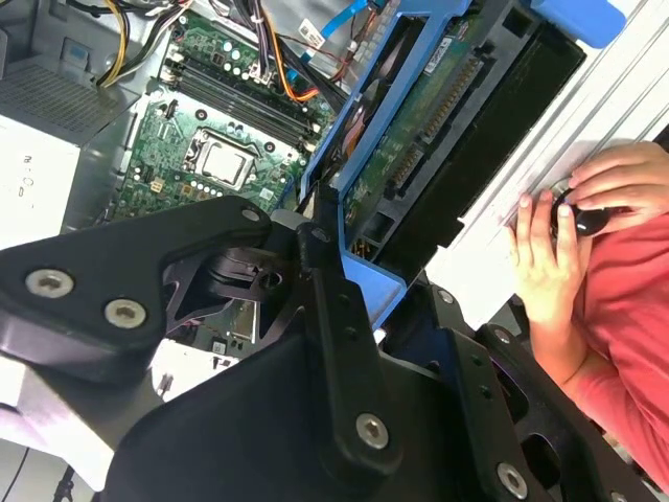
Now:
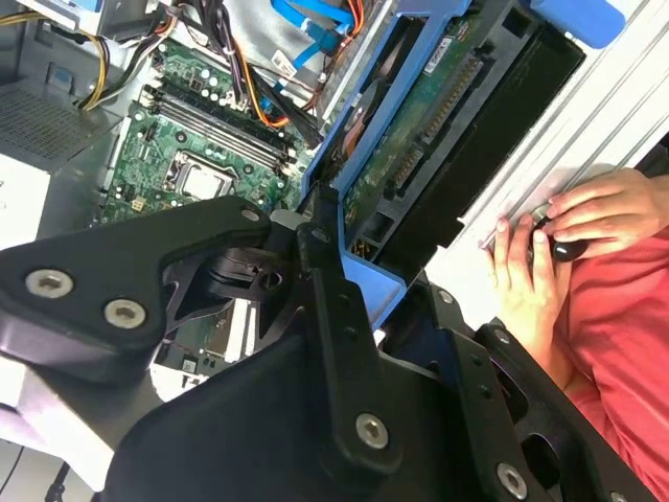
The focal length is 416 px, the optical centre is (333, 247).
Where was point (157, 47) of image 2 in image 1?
[177, 19]
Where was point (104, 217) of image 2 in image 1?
[121, 200]
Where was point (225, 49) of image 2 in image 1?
[253, 17]
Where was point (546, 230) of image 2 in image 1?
[569, 201]
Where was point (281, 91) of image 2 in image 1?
[309, 62]
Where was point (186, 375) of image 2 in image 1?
[217, 357]
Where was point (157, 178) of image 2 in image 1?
[176, 158]
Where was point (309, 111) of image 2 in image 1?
[337, 83]
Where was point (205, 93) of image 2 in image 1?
[227, 67]
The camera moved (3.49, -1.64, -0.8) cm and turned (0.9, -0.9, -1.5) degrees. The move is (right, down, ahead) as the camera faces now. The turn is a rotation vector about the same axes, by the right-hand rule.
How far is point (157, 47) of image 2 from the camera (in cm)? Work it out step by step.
Same point in image 1: (177, 19)
Lens distortion: small
Corrected for the turn = (177, 19) rotated by (-0.9, 0.9, 1.5) degrees = (192, 25)
Parallax in x = 192 - 157 = 35 px
Pixels from centre = 192 - 333 = -141 px
Depth = (focal length * move right - pixels from centre * move ahead) / parallax = (416 * 3.49 - (-141) * (-0.8)) / 35 = (1451.84 - 112.8) / 35 = 1339.04 / 35 = 38.3 cm
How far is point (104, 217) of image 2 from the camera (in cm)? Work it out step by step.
Same point in image 1: (121, 200)
Lens distortion: small
Corrected for the turn = (121, 200) rotated by (-0.9, 0.9, 1.5) degrees = (131, 202)
Parallax in x = 131 - 104 = 27 px
Pixels from centre = 131 - 333 = -202 px
Depth = (focal length * move right - pixels from centre * move ahead) / parallax = (416 * 3.49 - (-202) * (-0.8)) / 27 = (1451.84 - 161.6) / 27 = 1290.24 / 27 = 47.8 cm
